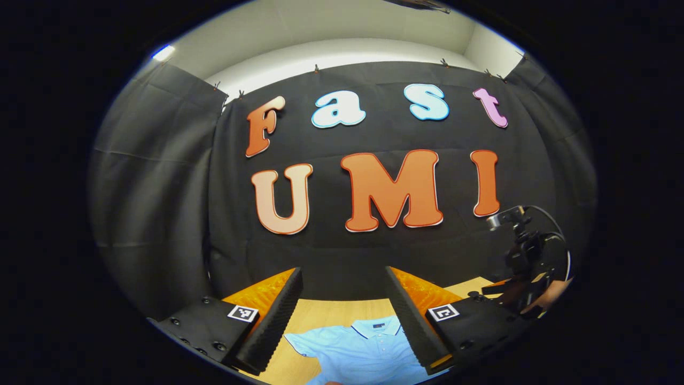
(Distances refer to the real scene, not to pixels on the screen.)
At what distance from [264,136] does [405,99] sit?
70.8 cm

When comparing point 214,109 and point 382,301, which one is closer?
point 382,301

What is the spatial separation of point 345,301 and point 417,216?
0.524 meters

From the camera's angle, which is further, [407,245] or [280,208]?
[280,208]

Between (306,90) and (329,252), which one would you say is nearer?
(329,252)

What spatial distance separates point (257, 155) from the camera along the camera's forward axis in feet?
2.498

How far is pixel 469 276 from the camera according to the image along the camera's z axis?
56.1 centimetres

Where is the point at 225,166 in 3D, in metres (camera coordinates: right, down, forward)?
(-0.637, -0.187, 0.766)

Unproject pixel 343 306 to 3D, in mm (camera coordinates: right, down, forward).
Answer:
(7, 538, 596)

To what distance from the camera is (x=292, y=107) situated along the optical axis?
0.742 m

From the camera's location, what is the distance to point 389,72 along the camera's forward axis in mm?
631

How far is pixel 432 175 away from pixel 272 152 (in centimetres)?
70.0

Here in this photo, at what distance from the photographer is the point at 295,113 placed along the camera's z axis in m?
0.734

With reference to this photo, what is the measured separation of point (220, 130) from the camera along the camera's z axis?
0.777 meters

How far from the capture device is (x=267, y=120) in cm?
76.4

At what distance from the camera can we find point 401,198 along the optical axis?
0.588 metres

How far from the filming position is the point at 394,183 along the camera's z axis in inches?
23.34

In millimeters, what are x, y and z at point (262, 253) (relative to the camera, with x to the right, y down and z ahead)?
(-364, 298, 689)

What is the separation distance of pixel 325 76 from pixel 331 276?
114.0cm

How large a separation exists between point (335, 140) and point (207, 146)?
78.3 centimetres

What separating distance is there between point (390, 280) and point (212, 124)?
4.126ft
